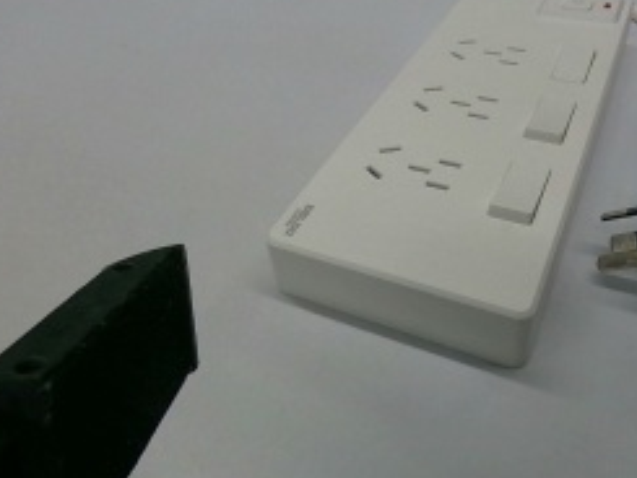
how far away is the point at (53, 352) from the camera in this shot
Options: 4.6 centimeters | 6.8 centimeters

6.8 centimeters

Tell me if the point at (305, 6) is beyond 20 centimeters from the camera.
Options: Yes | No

Yes

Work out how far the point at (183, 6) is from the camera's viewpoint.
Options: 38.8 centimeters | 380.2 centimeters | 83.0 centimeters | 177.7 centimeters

38.8 centimeters

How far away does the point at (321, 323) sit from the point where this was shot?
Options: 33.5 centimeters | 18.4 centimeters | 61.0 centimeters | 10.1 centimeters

18.4 centimeters

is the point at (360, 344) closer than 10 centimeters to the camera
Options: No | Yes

No

